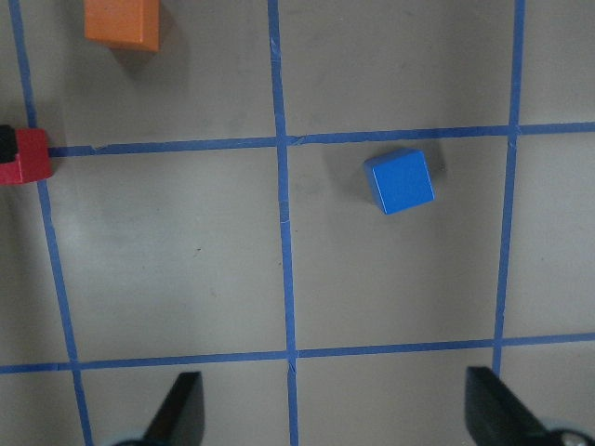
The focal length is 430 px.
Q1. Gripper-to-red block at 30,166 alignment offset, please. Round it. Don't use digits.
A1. left twenty-seven centimetres, up eight centimetres

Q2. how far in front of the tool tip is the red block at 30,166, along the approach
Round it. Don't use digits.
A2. twenty-five centimetres

